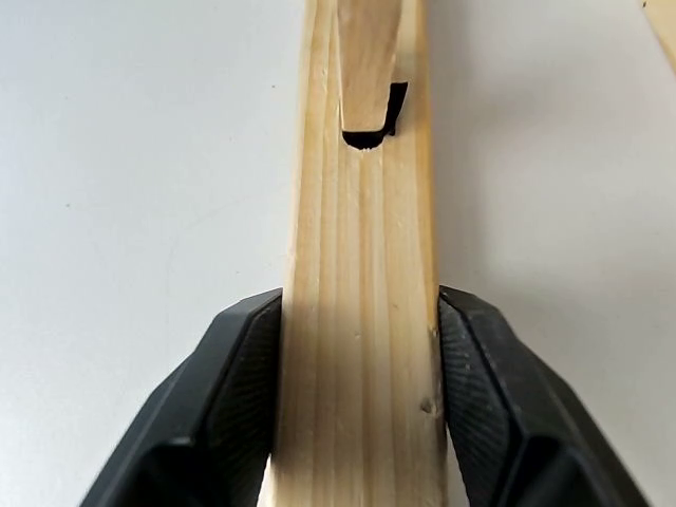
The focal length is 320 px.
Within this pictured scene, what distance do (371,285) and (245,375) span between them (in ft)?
0.12

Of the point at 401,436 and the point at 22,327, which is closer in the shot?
the point at 401,436

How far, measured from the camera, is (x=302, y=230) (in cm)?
8.9

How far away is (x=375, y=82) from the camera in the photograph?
3.19 inches

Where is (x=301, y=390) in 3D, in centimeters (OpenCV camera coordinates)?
(-1.1, 2.8, 7.7)

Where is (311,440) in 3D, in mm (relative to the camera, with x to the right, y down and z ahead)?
(-9, 39, 74)

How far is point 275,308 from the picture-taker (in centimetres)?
8.1

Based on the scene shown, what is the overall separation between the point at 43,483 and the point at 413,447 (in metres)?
0.11

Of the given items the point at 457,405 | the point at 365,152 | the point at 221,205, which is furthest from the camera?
the point at 221,205

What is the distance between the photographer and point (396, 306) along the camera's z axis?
0.08m

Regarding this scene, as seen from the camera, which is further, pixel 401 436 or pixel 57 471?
pixel 57 471

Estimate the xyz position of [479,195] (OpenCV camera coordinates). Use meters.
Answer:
(0.047, -0.028, 0.116)

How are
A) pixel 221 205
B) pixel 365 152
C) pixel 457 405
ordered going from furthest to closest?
pixel 221 205
pixel 365 152
pixel 457 405

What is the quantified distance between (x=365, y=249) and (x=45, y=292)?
112mm

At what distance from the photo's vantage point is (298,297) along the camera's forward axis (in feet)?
0.28

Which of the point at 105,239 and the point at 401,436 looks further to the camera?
the point at 105,239

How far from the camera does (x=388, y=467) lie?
7.2cm

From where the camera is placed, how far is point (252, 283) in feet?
0.37

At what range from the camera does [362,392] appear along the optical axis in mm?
76

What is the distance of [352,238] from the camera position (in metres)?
0.09

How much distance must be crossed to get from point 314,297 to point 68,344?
8.8 cm

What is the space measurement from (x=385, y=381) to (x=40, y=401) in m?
0.11
